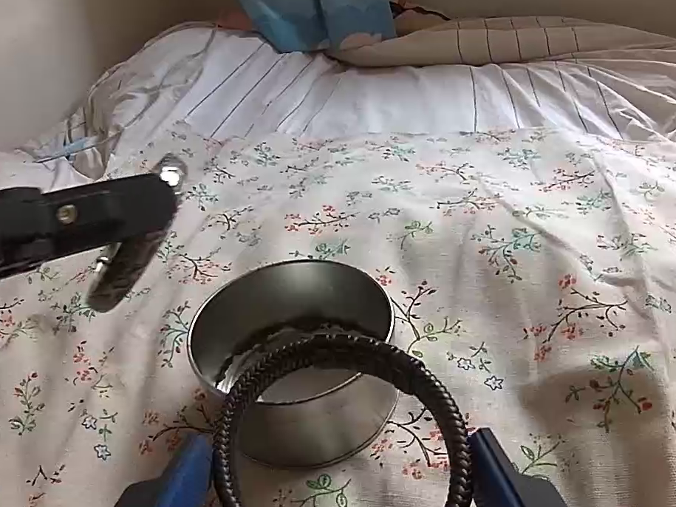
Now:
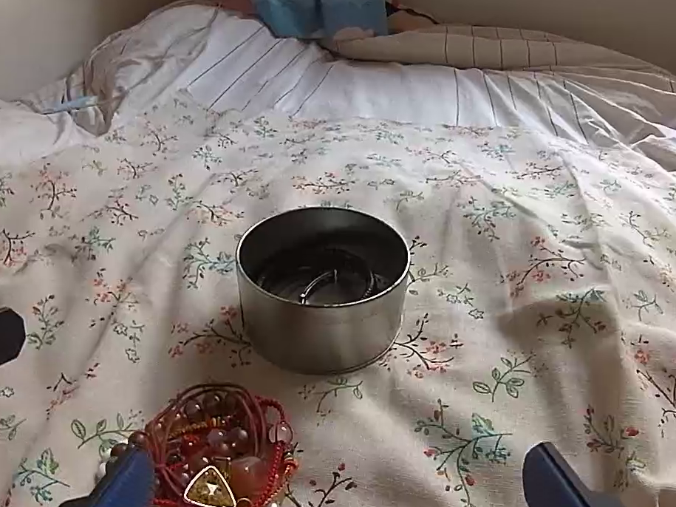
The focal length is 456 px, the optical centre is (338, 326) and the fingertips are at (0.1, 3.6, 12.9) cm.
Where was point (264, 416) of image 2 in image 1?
out of view
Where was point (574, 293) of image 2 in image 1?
[612, 356]
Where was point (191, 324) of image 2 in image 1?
[162, 414]
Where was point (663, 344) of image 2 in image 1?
out of view
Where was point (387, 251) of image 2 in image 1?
[370, 320]
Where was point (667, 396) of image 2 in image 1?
out of view
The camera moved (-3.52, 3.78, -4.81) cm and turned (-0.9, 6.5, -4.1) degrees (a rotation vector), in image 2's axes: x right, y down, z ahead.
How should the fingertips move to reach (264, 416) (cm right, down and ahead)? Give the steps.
In image 1: out of view, so can't triangulate
Depth by eye ≈ 21.0 cm
Right of the camera = (x − centre x) × depth / focal length = (264 − 338) × 21.0 / 456 = -3.4 cm
Down from the camera = (y − centre y) × depth / focal length = (416 − 326) × 21.0 / 456 = 4.1 cm
Offset = (right, down, depth) − fingertips = (-3.4, 4.1, 21.0) − (0.1, 3.6, 12.9) = (-3.5, 0.5, 8.1) cm
If I closed now, would that point be between the fingertips? no
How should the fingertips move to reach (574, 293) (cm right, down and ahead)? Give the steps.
In image 1: (612, 356)
Lens distortion: too large to triangulate
Depth by eye ≈ 24.1 cm
Right of the camera ≈ 13.8 cm
Down from the camera ≈ -2.0 cm
Offset = (right, down, depth) − fingertips = (13.8, -2.0, 24.1) − (0.1, 3.6, 12.9) = (13.7, -5.6, 11.2) cm
If I closed now, would that point be between the fingertips? no
